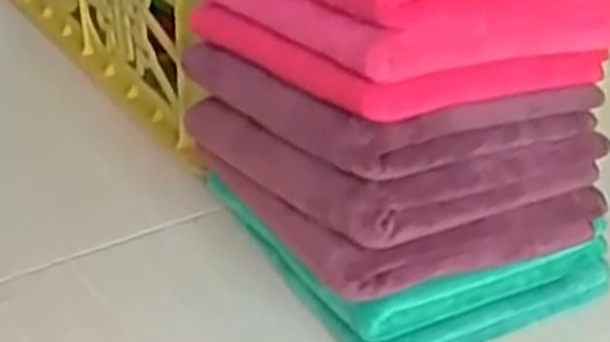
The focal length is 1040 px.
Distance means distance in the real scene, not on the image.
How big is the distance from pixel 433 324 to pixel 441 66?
0.459 ft

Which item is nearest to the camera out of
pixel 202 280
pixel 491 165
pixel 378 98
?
pixel 378 98

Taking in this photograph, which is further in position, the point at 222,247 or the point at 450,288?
the point at 222,247

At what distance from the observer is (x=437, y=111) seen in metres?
0.48

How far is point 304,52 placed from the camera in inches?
20.04

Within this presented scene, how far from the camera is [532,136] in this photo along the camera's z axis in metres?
0.53

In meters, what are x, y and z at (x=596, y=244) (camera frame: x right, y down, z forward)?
(0.168, 0.043, 0.589)

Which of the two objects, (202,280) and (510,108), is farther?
(202,280)

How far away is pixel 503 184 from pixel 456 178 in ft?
0.11

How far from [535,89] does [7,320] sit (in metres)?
0.30

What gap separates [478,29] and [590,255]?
0.579ft

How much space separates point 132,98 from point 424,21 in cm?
33.8

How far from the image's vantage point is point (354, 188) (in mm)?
485

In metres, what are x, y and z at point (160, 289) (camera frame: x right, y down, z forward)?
(-0.079, 0.065, 0.580)

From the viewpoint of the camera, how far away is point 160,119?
0.72 meters

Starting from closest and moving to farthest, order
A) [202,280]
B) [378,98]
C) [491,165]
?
[378,98]
[491,165]
[202,280]

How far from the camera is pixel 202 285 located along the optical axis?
1.910 ft

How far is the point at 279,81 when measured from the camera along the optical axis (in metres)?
0.54

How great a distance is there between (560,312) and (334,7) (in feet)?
0.74

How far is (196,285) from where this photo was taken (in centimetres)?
58.2

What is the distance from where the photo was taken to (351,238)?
0.49 metres

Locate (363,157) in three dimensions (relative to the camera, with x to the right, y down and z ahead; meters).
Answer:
(0.027, -0.006, 0.473)
